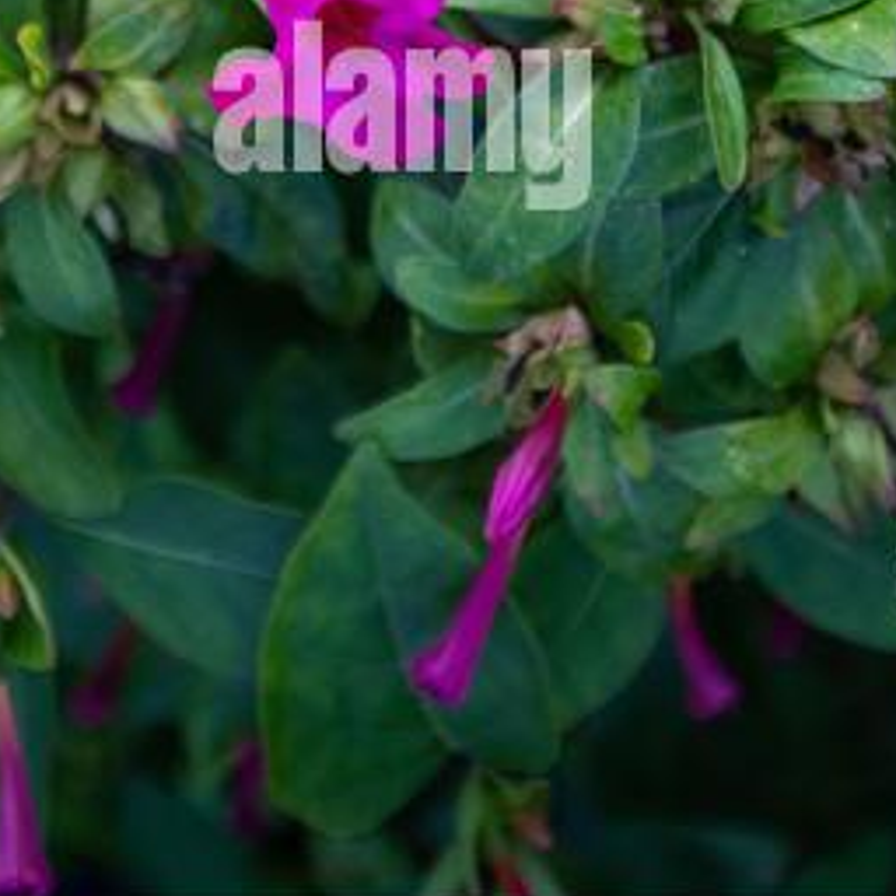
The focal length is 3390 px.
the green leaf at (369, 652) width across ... 34 mm
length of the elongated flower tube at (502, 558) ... 38 mm
